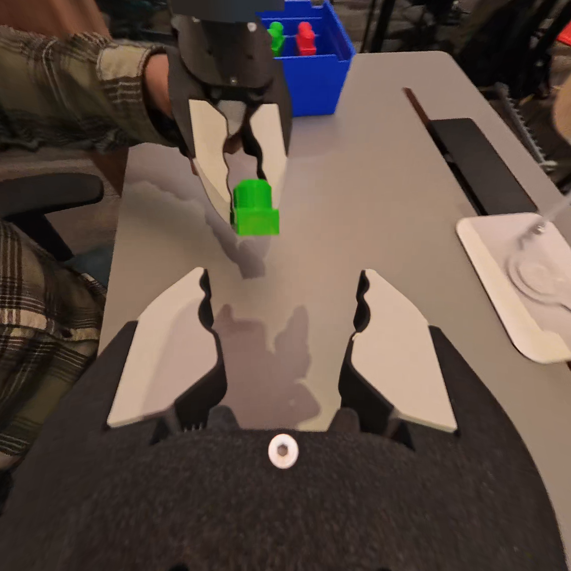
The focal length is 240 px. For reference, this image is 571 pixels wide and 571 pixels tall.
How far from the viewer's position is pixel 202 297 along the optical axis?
0.099 meters

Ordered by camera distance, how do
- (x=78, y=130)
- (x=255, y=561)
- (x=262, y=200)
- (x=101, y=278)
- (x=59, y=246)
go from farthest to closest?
(x=59, y=246)
(x=101, y=278)
(x=78, y=130)
(x=262, y=200)
(x=255, y=561)

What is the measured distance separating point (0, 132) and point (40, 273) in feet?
0.573

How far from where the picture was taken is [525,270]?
348 millimetres

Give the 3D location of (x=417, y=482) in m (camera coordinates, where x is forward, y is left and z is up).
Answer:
(0.045, -0.025, -0.037)

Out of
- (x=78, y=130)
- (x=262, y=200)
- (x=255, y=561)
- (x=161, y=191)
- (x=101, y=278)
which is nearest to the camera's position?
(x=255, y=561)

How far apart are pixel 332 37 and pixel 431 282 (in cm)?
51.9

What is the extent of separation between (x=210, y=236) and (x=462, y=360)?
35.1 centimetres

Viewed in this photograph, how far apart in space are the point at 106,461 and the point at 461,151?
637 millimetres

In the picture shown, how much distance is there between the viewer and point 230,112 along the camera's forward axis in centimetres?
21.1

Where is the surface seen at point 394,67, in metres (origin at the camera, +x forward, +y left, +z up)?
(0.583, -0.265, 0.532)

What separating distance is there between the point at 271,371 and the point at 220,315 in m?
0.097

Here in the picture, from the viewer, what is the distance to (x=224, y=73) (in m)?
0.181

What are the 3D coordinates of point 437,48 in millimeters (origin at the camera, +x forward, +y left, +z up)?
(1853, -1175, 1833)

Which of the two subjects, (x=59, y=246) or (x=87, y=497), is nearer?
(x=87, y=497)

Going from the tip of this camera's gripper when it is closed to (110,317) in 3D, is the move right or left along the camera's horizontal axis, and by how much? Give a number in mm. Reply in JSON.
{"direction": "left", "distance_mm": 226}

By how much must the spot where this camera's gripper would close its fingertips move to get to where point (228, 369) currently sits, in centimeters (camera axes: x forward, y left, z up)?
(14.5, 6.9, -11.0)

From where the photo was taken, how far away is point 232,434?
52 millimetres

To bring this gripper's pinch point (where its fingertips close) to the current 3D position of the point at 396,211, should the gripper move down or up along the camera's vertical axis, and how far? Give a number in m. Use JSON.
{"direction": "up", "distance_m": 0.113}

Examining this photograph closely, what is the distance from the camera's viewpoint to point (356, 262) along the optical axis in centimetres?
35.6

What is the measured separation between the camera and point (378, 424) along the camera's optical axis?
0.218ft

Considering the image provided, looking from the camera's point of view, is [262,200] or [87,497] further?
[262,200]

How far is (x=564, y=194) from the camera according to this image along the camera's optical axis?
1.386 m

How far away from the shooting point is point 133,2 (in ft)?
5.265

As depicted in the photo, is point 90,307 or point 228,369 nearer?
point 228,369

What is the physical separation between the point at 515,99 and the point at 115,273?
2809mm

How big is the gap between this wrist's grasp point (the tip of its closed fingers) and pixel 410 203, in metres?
0.363
